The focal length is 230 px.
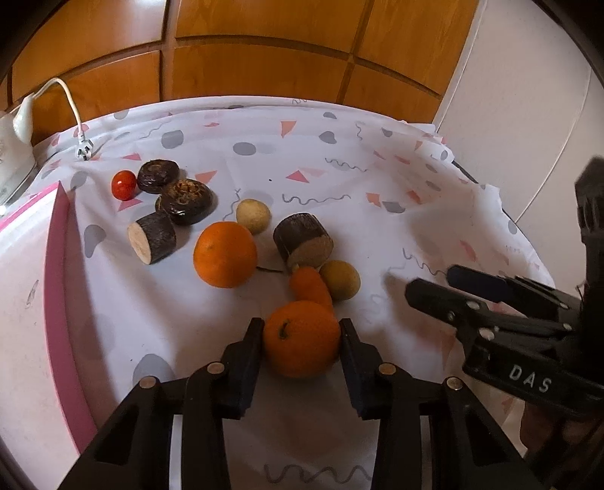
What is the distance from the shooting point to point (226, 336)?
12.1 centimetres

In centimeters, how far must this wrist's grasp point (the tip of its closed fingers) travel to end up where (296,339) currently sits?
3.3

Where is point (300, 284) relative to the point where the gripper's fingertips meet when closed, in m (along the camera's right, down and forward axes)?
(0.001, -0.022, 0.008)

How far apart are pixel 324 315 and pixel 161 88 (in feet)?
1.549

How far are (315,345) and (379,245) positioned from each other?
0.128m

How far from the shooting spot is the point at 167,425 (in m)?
0.054

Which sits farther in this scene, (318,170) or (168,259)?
(318,170)

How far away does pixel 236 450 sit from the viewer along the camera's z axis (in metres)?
0.081

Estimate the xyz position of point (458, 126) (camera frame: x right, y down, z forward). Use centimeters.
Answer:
(49.2, -42.4, 49.9)

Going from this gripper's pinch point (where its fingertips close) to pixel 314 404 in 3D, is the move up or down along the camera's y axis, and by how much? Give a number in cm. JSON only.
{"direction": "down", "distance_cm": 3.9}

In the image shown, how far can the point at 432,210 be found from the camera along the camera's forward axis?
0.263m

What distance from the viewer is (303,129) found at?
307mm

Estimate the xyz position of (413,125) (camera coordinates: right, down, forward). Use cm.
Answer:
(30.0, -36.0, 47.8)

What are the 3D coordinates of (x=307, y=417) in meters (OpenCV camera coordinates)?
(0.004, 0.079, 0.099)

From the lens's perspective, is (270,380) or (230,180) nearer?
(270,380)

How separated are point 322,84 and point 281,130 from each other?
239 millimetres

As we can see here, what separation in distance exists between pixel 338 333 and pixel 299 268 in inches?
2.19

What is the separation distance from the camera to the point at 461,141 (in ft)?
1.672

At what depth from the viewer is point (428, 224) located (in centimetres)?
24.1

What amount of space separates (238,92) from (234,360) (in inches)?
18.58

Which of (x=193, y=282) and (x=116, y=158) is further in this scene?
(x=116, y=158)

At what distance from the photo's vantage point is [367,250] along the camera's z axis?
18.9 cm

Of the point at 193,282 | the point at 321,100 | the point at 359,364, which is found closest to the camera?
the point at 359,364

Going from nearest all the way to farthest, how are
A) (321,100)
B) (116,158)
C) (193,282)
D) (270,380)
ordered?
(270,380) → (193,282) → (116,158) → (321,100)

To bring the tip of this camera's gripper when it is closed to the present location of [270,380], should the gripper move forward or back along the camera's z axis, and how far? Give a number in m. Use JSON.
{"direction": "back", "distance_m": 0.022}

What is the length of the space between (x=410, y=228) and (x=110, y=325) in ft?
0.896

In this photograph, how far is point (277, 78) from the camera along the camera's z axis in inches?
14.11
